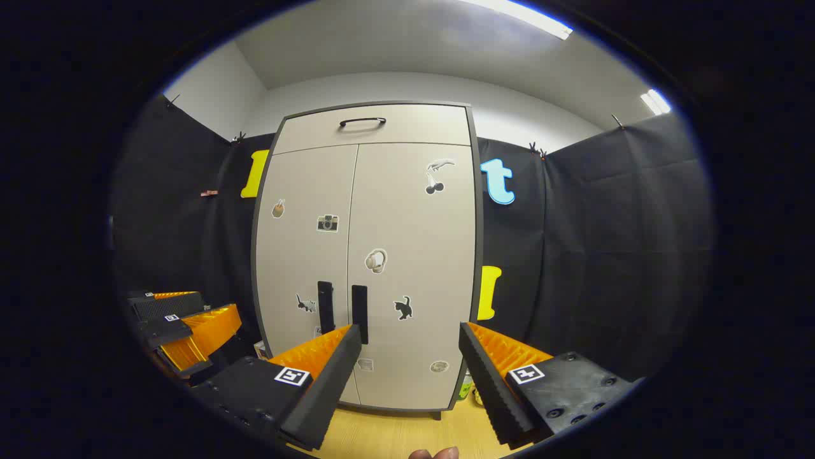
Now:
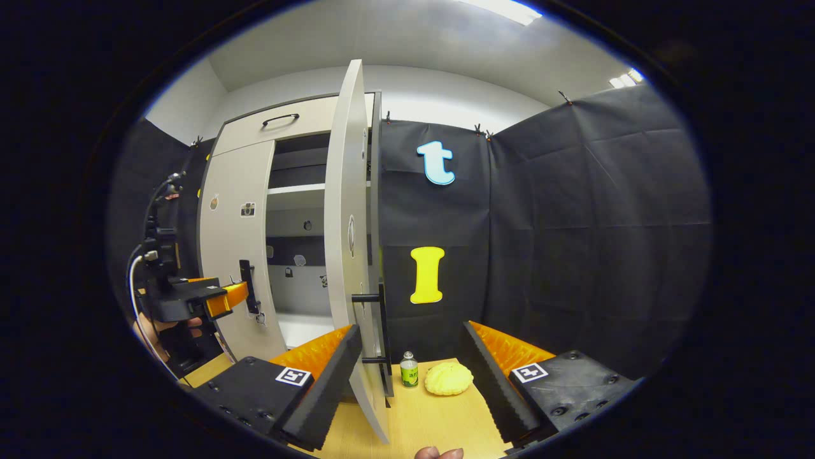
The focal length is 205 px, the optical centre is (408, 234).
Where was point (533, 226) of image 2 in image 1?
[585, 249]
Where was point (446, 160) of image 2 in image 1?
[506, 179]
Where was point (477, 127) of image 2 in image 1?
[532, 146]
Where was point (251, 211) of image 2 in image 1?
[332, 226]
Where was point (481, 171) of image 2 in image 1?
[537, 192]
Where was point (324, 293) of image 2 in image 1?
hidden
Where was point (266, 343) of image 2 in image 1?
hidden
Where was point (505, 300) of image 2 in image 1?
[551, 319]
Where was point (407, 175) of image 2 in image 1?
hidden
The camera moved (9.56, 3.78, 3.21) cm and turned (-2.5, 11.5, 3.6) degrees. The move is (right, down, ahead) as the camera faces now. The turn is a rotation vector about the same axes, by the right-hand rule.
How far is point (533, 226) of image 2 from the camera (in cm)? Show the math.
Match in image 1: (585, 249)
Lens distortion: too large to triangulate
Estimated depth: about 74.0 cm
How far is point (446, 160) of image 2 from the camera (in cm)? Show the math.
Match in image 1: (506, 179)
Lens distortion: too large to triangulate
Estimated depth: about 92.7 cm
